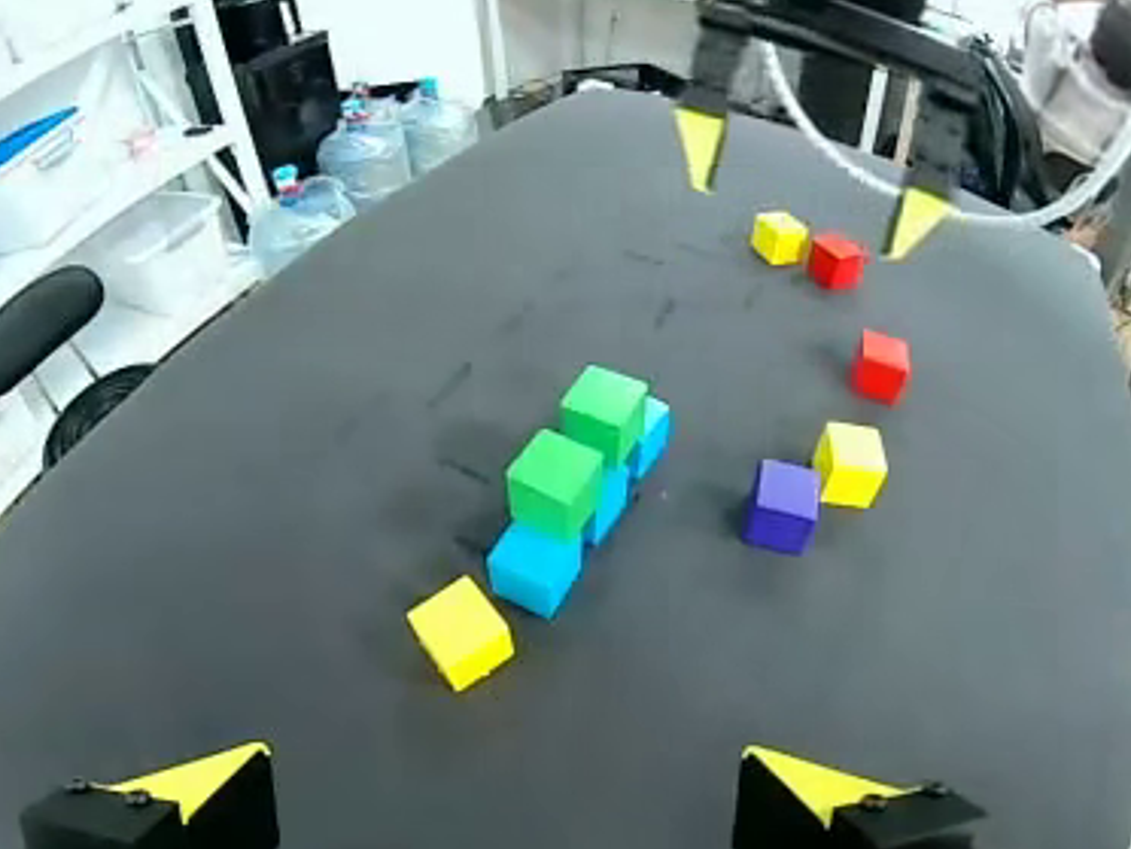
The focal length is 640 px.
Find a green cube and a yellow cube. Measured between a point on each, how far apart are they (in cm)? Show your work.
Green cube: pixel (551, 476), depth ~ 25.2 cm
Yellow cube: pixel (463, 631), depth ~ 24.9 cm
Gap across the image ~ 7.0 cm
Depth gap = 25.2 - 24.9 = 0.3 cm
Total distance = sqrt(gap across the image**2 + depth gap**2) = sqrt(7.0**2 + 0.3**2) = 7.0 cm
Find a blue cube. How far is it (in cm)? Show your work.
Position in the image: (530, 567)
Opposite edges: (515, 604), (549, 535)
Apparent size = sqrt((549 - 515)**2 + (604 - 535)**2) = 77 px
True size ~ 3.3 cm
Depth = focal length * true size / apparent size = 640 * 3.3 / 77 = 27.4 cm
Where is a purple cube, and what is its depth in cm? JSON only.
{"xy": [782, 515], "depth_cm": 26.9}
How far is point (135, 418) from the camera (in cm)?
38.9
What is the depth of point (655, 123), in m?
0.62
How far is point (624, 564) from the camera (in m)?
0.29
